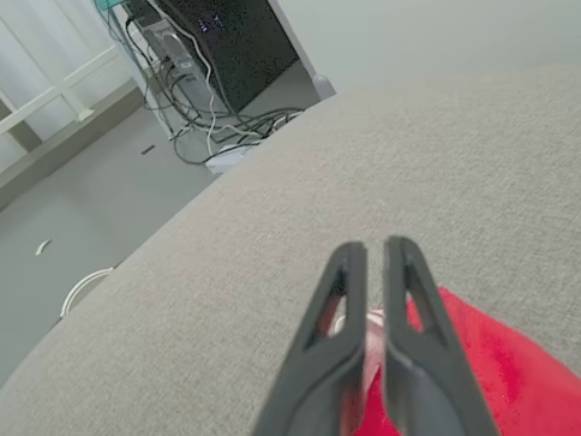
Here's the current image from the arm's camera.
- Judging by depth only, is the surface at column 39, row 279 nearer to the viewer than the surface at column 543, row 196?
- No
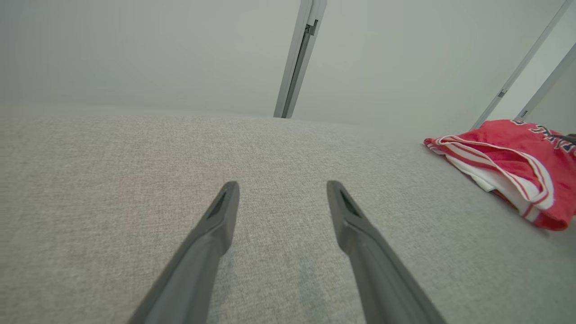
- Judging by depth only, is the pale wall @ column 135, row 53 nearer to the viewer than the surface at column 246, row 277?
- No
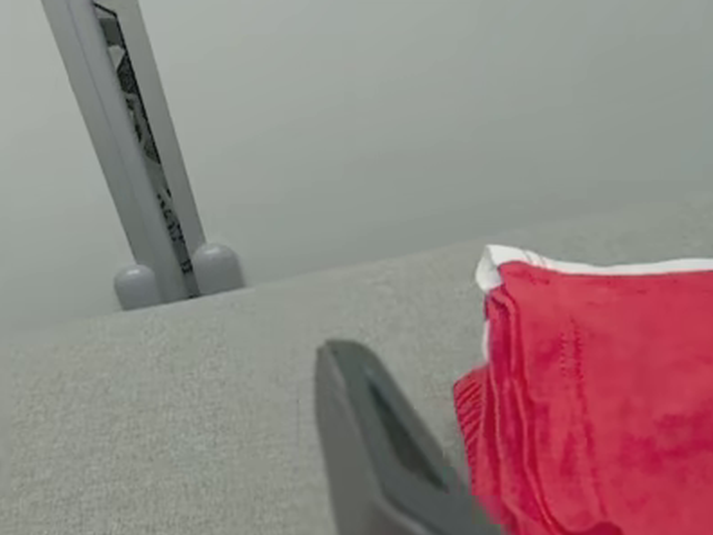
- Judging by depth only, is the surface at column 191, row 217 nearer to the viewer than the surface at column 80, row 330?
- No
